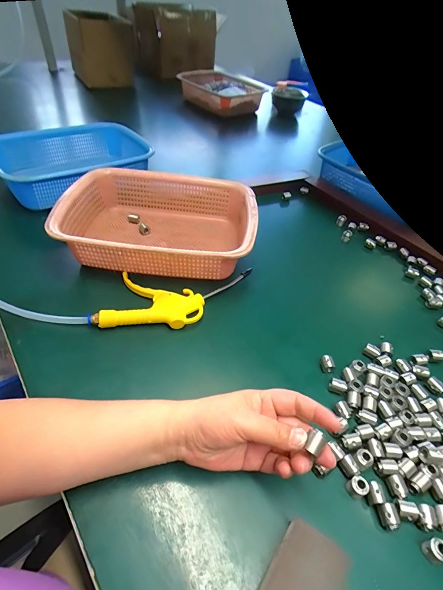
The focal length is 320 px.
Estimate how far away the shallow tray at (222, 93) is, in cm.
100.8
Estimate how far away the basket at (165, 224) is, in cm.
50.9
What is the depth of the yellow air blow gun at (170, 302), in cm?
44.4
